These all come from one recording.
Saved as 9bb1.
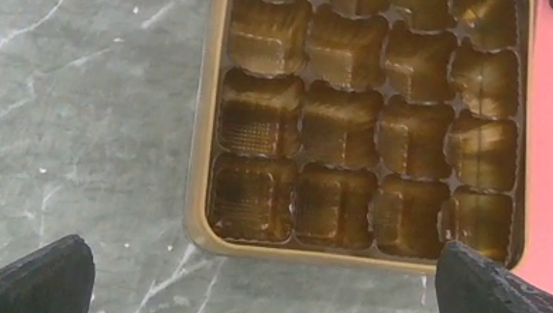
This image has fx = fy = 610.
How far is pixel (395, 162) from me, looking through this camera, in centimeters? 36.4 cm
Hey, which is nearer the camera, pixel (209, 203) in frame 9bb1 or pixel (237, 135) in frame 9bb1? pixel (209, 203) in frame 9bb1
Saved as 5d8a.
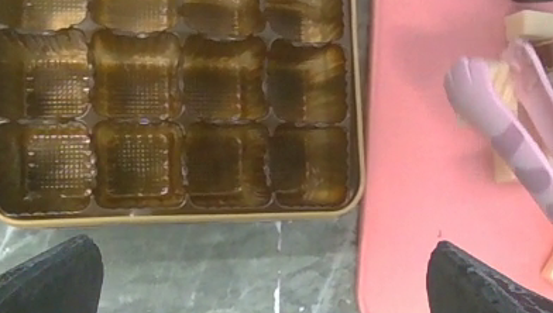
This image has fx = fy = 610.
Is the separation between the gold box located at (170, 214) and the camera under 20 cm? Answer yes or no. no
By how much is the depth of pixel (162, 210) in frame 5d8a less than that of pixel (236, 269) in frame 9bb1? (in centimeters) 5.7 cm
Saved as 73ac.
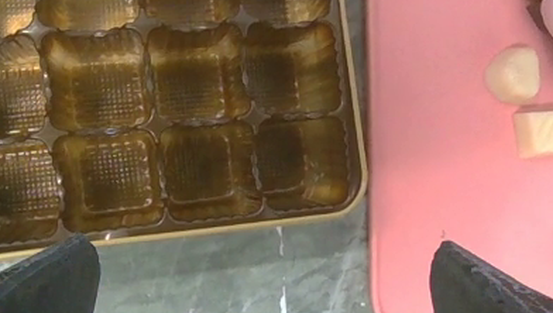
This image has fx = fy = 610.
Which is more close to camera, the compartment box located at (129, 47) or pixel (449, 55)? the compartment box located at (129, 47)
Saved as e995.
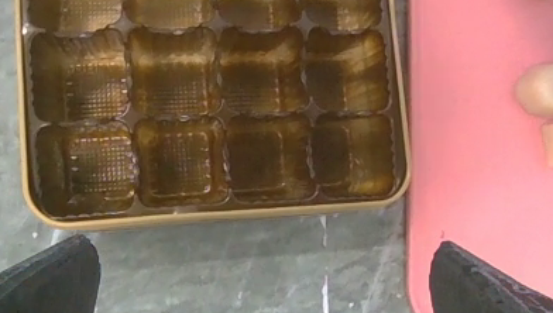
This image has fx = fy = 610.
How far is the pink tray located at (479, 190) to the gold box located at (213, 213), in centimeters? 17.4 cm
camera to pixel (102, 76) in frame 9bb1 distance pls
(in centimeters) 34.1 cm
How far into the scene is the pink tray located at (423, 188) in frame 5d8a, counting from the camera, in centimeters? 37.7 cm
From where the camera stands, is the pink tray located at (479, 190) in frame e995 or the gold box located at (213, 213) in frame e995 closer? the gold box
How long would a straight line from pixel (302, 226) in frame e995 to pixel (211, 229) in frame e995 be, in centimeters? 5.2 cm
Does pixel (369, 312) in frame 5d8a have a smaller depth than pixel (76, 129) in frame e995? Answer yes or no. no
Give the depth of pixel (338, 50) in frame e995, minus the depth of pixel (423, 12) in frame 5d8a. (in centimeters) -5.9 cm
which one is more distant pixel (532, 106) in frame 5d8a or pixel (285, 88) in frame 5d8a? pixel (285, 88) in frame 5d8a
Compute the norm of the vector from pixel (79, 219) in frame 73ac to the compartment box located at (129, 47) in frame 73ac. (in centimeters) 8.4 cm
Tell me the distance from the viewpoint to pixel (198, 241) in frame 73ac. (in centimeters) 31.2 cm
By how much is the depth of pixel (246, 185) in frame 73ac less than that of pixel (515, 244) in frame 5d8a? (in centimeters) 8.5 cm
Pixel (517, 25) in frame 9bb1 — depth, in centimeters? 36.0 cm
